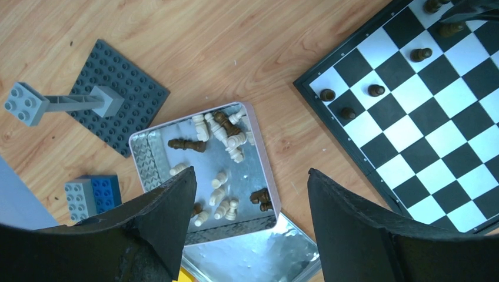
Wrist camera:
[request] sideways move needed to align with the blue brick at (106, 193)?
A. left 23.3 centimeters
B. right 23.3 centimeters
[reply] A.
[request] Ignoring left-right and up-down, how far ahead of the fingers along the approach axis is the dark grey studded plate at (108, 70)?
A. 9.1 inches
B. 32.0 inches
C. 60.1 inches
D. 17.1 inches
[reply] A.
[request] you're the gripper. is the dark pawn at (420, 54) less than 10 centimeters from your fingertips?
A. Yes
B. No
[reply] B.
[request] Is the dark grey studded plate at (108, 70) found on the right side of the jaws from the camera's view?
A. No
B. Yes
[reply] A.
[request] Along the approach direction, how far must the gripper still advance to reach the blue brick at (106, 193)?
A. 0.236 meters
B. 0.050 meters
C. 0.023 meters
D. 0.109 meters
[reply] D.
